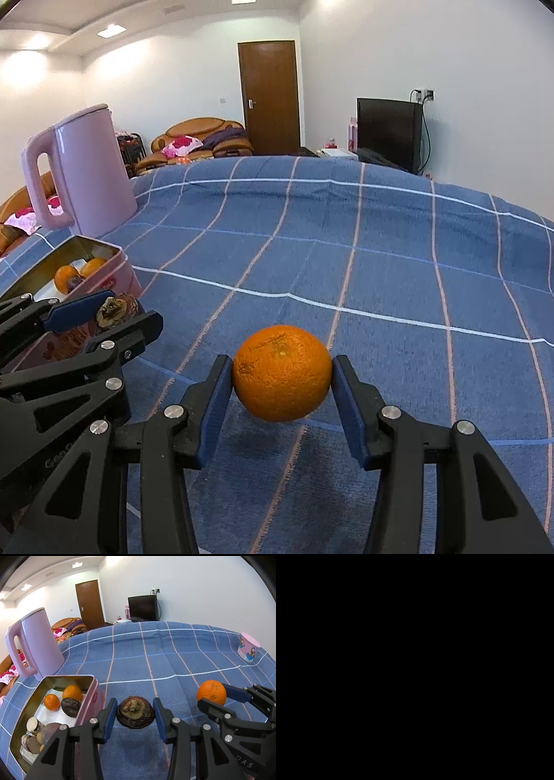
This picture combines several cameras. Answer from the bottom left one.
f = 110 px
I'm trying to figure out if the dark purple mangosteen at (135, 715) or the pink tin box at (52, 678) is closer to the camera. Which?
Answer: The dark purple mangosteen.
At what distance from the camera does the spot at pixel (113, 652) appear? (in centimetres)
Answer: 29.3 cm.
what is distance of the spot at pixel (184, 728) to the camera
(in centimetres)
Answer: 6.5 cm.
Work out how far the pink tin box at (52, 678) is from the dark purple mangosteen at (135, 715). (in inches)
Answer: 7.9 in.
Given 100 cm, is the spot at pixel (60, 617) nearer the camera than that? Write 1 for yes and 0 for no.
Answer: 0
